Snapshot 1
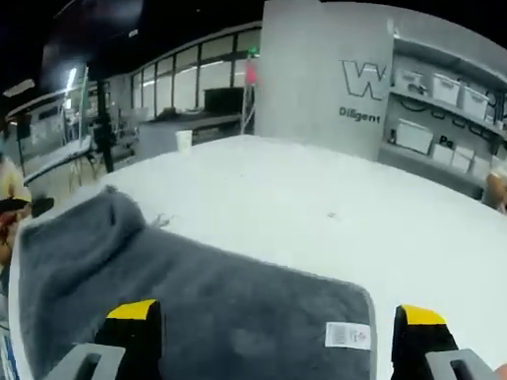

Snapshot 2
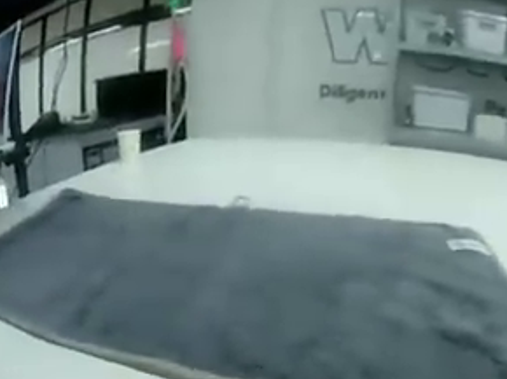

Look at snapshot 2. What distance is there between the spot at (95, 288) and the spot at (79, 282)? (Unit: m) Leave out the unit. 0.03
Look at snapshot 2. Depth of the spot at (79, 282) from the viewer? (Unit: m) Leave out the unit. 0.35
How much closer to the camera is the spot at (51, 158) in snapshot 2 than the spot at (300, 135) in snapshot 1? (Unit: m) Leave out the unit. 0.34
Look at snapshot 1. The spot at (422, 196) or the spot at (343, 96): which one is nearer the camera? spot at (422, 196)
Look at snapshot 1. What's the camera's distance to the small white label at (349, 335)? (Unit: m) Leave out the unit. 0.16
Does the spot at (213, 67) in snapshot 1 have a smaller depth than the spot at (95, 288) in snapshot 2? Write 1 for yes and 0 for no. 0
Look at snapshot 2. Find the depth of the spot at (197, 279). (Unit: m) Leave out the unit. 0.34
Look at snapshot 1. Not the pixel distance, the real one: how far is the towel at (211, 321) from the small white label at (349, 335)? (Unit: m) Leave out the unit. 0.14
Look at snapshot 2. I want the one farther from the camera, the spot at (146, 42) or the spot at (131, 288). spot at (146, 42)
